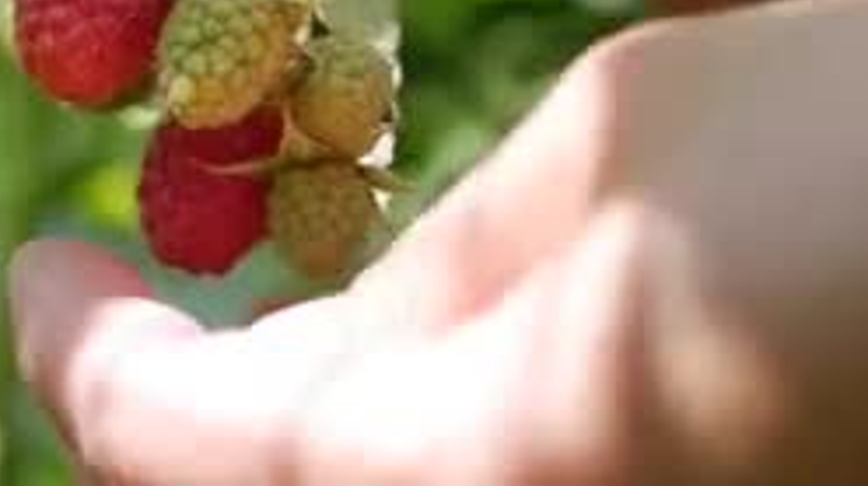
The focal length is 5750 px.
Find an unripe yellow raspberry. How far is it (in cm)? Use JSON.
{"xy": [225, 54], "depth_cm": 59.5}
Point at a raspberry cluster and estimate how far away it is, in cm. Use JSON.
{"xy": [173, 26], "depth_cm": 60.1}
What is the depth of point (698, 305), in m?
0.504
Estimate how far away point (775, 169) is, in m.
0.507
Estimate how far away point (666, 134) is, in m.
0.519
